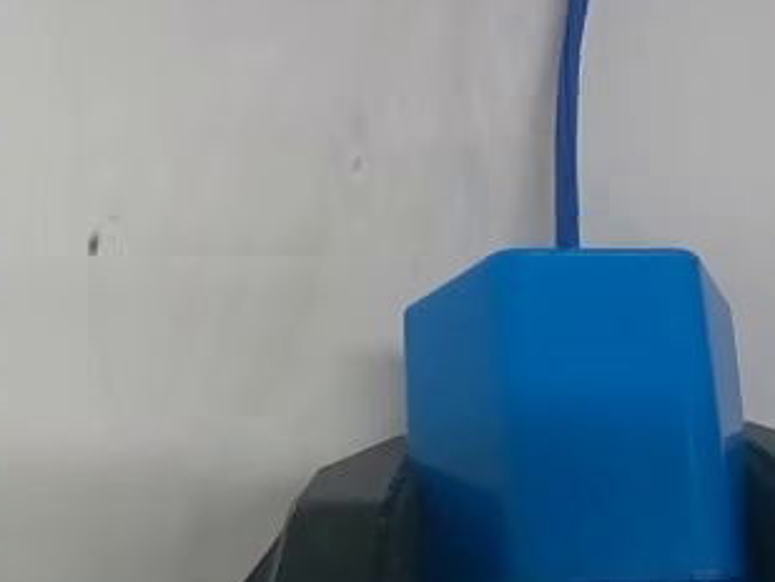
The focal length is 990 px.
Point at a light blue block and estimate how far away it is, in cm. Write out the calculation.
Location: (570, 375)
Edge pixels: (411, 436), (742, 426)
Apparent size = sqrt((742 - 411)^2 + (436 - 426)^2) = 331 px
True size ≈ 2.9 cm
Depth = focal length * true size / apparent size = 990 * 2.9 / 331 = 8.7 cm
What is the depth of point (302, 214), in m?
0.120
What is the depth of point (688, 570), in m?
0.079
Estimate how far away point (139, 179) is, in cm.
12.2
